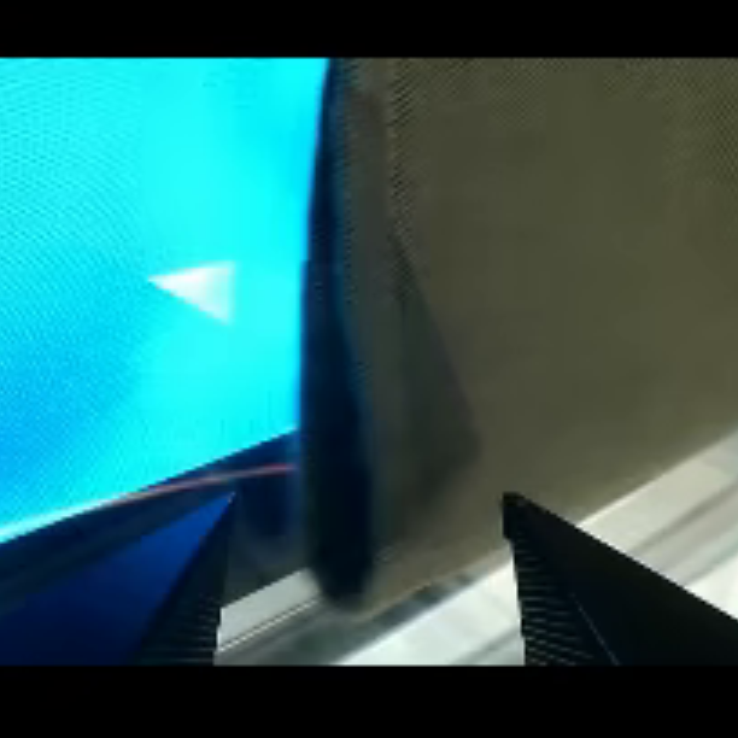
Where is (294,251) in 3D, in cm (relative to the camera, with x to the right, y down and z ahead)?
(-1.4, -2.2, 16.2)

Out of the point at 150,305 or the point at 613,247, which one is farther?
the point at 613,247

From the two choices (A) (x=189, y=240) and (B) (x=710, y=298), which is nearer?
(A) (x=189, y=240)

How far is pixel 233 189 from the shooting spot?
5.90 inches

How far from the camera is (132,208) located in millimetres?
140

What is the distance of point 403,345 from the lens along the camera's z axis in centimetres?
17.5

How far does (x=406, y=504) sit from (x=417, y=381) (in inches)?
1.12

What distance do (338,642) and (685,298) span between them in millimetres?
127

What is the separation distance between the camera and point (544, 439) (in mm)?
211

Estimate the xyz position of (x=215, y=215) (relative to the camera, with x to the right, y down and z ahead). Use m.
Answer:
(-0.026, -0.027, 0.149)

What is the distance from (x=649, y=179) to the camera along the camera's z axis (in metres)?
0.208

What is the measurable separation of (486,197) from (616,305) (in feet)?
0.185

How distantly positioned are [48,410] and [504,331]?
9.7 cm

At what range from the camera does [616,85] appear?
18.9 cm

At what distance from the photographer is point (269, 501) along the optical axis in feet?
0.595

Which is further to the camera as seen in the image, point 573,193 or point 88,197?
point 573,193

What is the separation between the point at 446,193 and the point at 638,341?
82 mm

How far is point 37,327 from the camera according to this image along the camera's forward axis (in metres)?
0.137

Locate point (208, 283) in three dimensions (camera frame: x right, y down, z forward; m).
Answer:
(-0.028, -0.015, 0.153)

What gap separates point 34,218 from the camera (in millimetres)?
131
